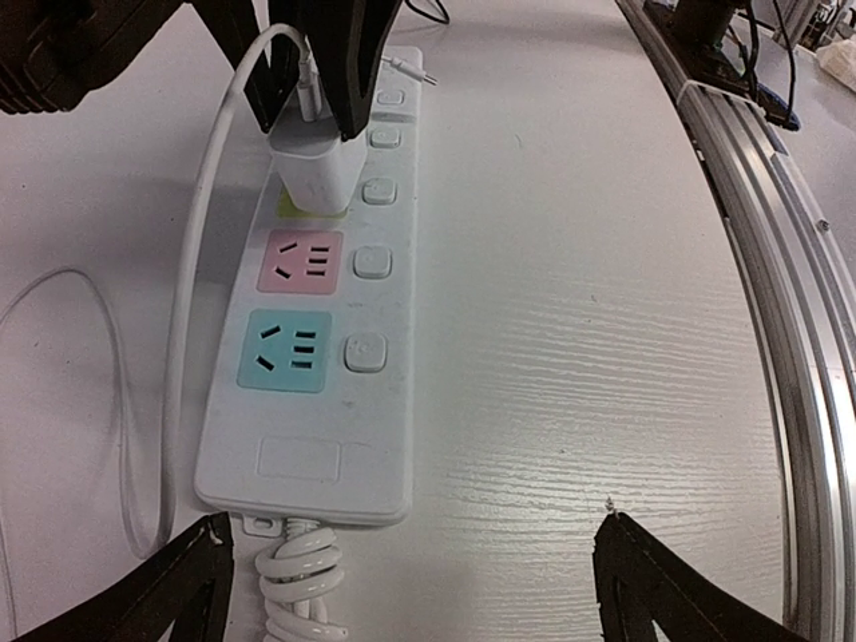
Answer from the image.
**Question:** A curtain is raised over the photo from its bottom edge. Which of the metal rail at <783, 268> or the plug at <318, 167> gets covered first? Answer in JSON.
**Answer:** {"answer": "the metal rail"}

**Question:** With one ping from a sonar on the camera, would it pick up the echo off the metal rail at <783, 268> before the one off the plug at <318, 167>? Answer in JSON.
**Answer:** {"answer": "no"}

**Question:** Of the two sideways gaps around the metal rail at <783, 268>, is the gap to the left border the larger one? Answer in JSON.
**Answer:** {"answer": "yes"}

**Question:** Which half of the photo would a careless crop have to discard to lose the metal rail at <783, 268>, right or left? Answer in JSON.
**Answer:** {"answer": "right"}

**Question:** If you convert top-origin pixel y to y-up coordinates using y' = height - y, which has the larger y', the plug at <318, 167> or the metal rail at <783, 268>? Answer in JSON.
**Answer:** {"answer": "the plug"}

